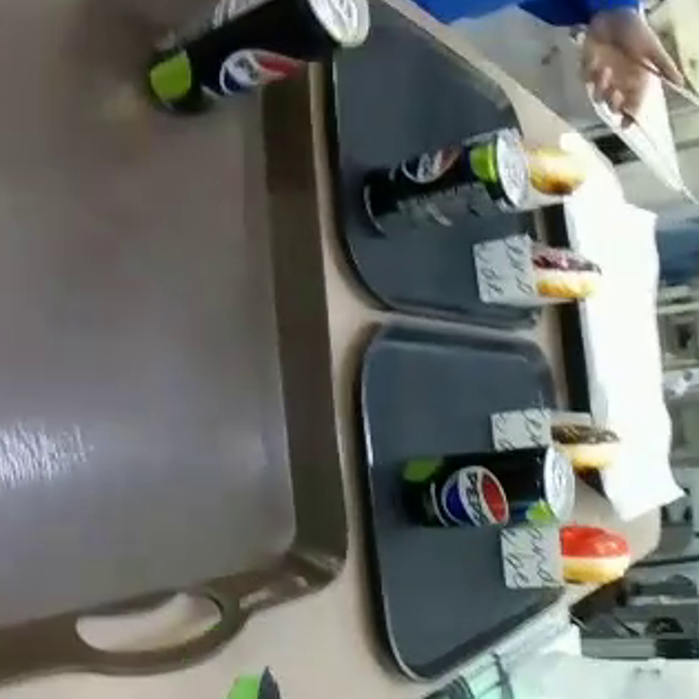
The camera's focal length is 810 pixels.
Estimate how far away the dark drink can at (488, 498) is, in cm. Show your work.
Actual size ≈ 5.0 cm
Endpoints: (486, 452), (490, 525)
Size in pixels = √((490 − 486)² + (525 − 452)²) = 73 px
Depth = focal length × actual size / size in pixels = 810 × 5.0 / 73 = 55.5 cm
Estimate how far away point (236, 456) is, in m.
0.425
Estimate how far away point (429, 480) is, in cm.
55.7
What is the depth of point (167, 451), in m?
0.381
